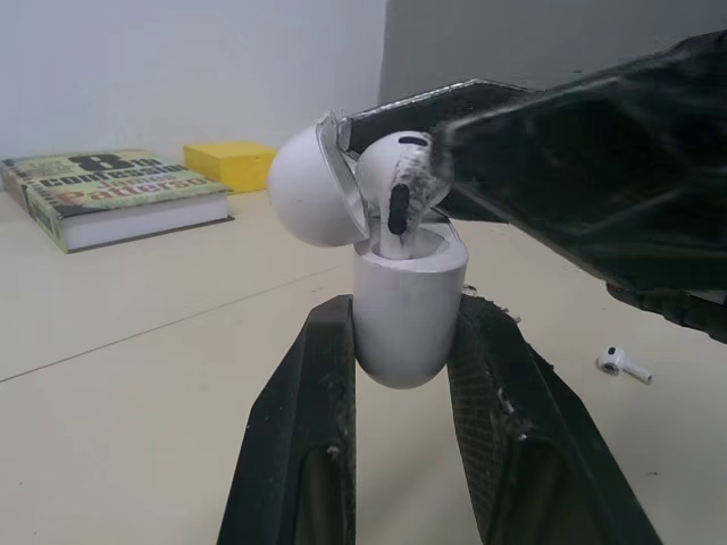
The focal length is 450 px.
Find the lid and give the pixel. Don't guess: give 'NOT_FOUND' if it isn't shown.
column 307, row 187
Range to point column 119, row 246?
38.8 centimeters
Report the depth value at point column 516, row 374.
6.6 centimeters
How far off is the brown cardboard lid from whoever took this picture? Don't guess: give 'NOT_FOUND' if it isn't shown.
NOT_FOUND
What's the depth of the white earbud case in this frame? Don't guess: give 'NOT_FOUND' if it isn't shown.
7.5 centimeters
